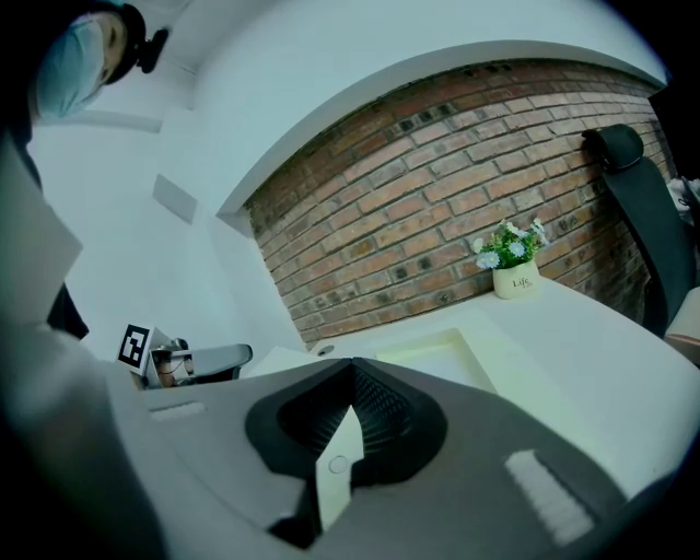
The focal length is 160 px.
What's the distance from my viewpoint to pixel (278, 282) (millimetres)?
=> 673 millimetres
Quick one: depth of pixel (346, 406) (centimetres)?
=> 9.7 centimetres
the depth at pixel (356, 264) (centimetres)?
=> 53.4 centimetres
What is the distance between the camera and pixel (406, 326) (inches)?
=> 18.6 inches
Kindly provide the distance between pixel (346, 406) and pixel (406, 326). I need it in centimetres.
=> 41.5 centimetres
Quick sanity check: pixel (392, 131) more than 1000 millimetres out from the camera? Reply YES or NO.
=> NO
